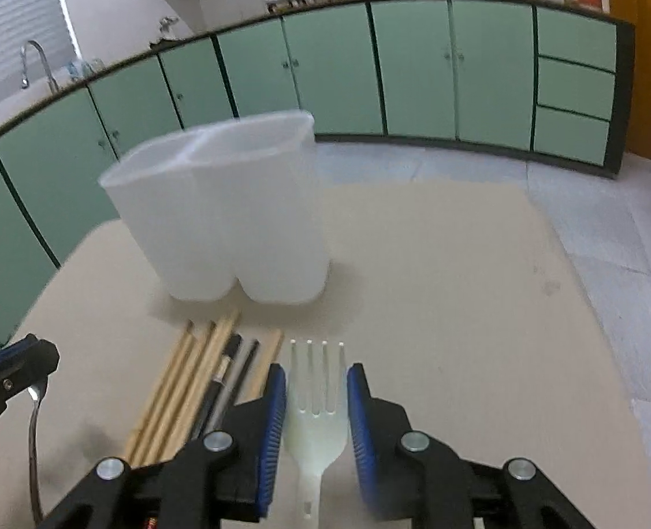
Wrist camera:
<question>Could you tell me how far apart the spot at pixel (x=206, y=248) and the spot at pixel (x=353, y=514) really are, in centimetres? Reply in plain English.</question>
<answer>~19.8 cm</answer>
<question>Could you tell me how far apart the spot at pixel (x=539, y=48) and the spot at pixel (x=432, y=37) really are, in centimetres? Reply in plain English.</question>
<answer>~46.5 cm</answer>
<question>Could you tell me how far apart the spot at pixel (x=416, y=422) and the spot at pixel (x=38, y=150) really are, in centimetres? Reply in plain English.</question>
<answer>~153.6 cm</answer>
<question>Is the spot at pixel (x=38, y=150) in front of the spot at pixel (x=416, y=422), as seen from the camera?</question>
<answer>nope</answer>
